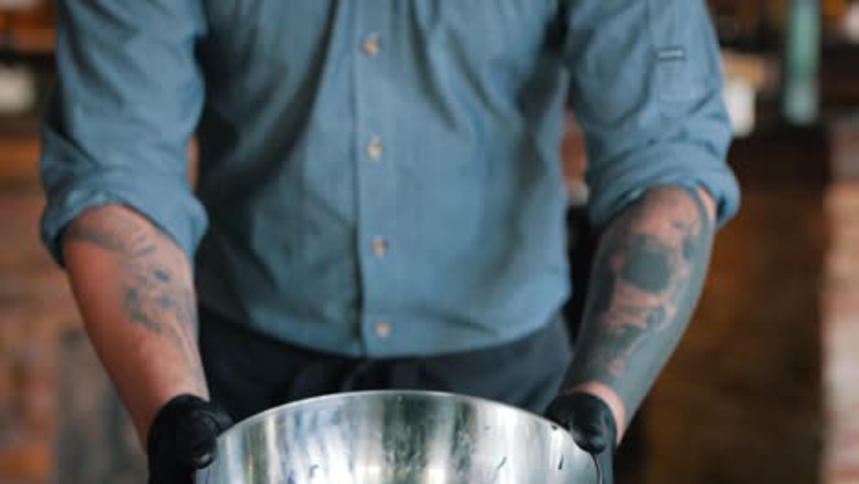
Operator: What's the end-to-end length of the bowl rim @ [395, 393] (meters)?
Robot: 0.29m.
Operator: Compute the real length of the shirt cuff @ [663, 175]. Answer in meters.
Robot: 0.14m.
Operator: Measure the width of the buttoned placket @ [373, 186] from the image. Answer in meters.
Robot: 0.03m.
Operator: Checking: how far is the shirt cuff @ [663, 175] from my camera right now (meters)?
Robot: 2.05m.
Operator: For the buttoned placket @ [373, 186] and the bowl rim @ [395, 393], which is farther from the camera?
Robot: The buttoned placket.
